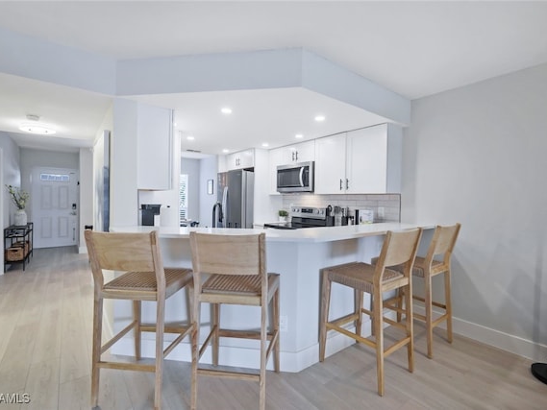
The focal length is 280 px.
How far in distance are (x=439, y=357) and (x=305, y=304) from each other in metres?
1.19

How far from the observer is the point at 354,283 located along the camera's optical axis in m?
2.02

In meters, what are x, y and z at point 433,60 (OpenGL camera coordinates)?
(1.23, 1.12, -2.21)

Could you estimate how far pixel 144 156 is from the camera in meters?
2.39

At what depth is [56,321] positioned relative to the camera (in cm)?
283

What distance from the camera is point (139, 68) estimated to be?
2178 mm

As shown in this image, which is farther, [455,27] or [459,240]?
[459,240]

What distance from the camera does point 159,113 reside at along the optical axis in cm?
246

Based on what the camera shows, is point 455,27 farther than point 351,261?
No

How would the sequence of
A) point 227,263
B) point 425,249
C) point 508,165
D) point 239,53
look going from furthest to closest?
point 425,249 → point 508,165 → point 239,53 → point 227,263

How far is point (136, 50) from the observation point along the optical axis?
80.2 inches

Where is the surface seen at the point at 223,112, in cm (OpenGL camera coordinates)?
(-46, 85, -262)

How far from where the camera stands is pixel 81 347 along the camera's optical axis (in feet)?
7.76

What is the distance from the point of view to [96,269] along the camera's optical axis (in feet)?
5.36

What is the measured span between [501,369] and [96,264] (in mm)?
2914

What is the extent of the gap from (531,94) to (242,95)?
232cm

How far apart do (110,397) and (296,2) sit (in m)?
2.57

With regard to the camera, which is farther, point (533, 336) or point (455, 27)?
point (533, 336)

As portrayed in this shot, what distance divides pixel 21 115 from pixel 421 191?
4.14 metres

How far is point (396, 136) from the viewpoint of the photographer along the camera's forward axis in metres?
3.07

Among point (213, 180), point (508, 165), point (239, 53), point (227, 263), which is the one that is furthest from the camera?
point (213, 180)

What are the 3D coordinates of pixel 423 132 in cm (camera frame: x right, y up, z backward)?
(157, 75, -299)

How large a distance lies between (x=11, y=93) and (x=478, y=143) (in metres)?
3.95
